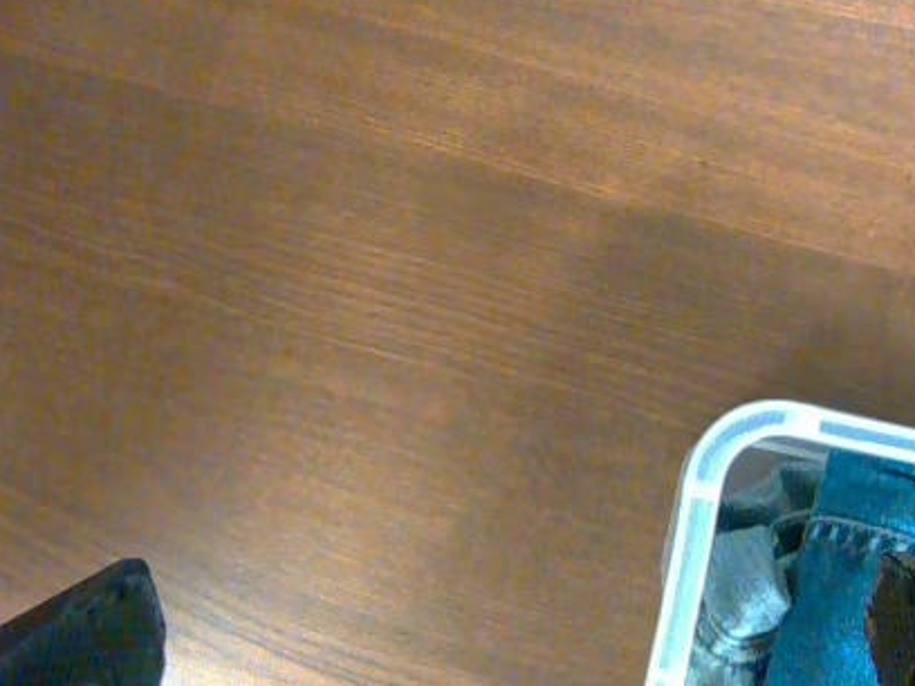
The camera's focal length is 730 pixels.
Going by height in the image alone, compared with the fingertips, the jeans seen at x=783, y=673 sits lower.
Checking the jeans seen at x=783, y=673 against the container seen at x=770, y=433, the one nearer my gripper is the container.
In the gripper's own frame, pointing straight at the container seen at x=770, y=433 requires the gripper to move down.
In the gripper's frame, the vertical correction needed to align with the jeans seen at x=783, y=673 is 125 mm down.
